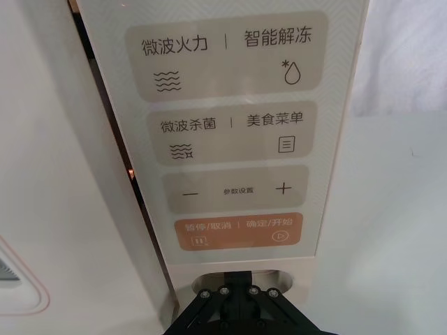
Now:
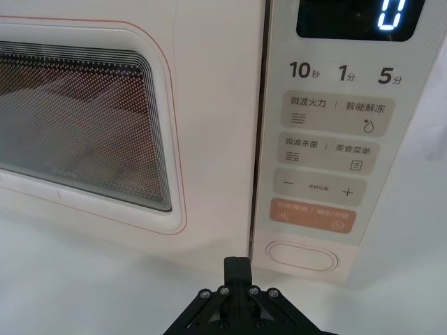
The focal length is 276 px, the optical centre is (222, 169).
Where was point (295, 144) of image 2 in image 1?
[178, 129]
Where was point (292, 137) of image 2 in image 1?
[171, 119]
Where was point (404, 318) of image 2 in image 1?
[383, 320]
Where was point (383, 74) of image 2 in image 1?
out of view
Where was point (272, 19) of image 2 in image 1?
out of view
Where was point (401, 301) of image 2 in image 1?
[374, 297]
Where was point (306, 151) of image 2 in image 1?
[201, 138]
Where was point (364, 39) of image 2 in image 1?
out of view
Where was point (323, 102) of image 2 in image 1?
[202, 40]
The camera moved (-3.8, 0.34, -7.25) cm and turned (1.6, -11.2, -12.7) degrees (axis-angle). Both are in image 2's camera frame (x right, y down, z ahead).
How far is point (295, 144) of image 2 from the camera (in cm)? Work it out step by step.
Match in image 1: (178, 129)
Lens distortion: small
Without the rotation = (178, 129) rotated by (-1.6, 11.2, 12.7) degrees = (241, 134)
Shift in x = 241 - 295 = -54 px
Pixels from centre = 241 - 222 = 19 px
Depth = (focal length * move right - pixels from centre * move ahead) / shift = (276 * (-3.8) - 19 * (-7.25)) / (-54) = (-1048.8 - (-137.75)) / (-54) = -911.05 / (-54) = 16.9 cm
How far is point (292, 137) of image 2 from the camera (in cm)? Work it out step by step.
Match in image 1: (171, 119)
Lens distortion: small
Without the rotation = (171, 119) rotated by (-1.6, 11.2, 12.7) degrees = (236, 124)
Shift in x = 236 - 292 = -56 px
Pixels from centre = 236 - 222 = 14 px
Depth = (focal length * move right - pixels from centre * move ahead) / shift = (276 * (-3.8) - 14 * (-7.25)) / (-56) = (-1048.8 - (-101.5)) / (-56) = -947.3 / (-56) = 16.9 cm
